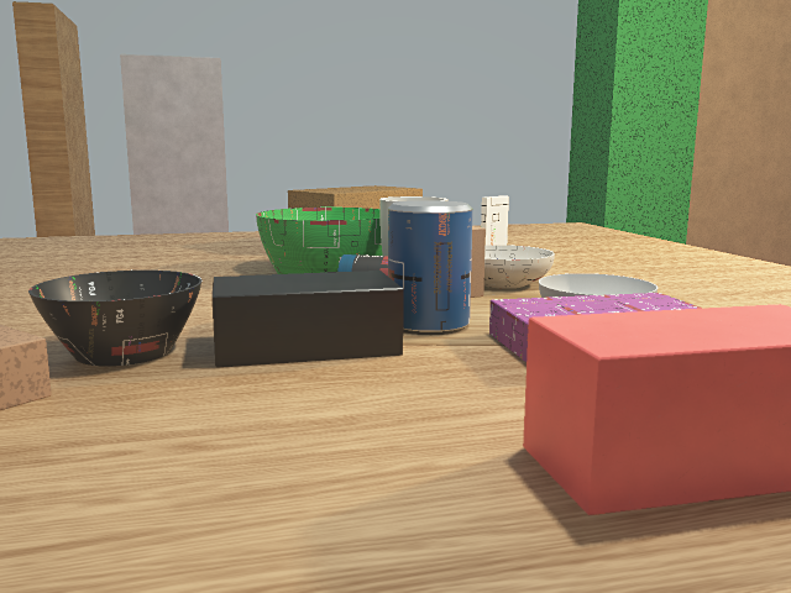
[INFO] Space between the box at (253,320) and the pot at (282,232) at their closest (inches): 8.1
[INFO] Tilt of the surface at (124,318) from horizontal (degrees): 67
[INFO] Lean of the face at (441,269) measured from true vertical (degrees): 0
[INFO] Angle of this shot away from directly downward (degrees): 78
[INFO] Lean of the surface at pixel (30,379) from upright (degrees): 0
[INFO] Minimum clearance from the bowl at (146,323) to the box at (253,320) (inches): 0.3
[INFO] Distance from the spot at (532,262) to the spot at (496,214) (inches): 13.4
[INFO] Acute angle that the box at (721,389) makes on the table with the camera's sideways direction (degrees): 13
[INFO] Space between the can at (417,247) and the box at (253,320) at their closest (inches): 0.3
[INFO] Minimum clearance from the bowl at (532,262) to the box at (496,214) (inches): 8.5
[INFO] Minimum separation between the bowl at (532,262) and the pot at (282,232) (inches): 3.2
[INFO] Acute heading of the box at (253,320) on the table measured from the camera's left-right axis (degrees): 13
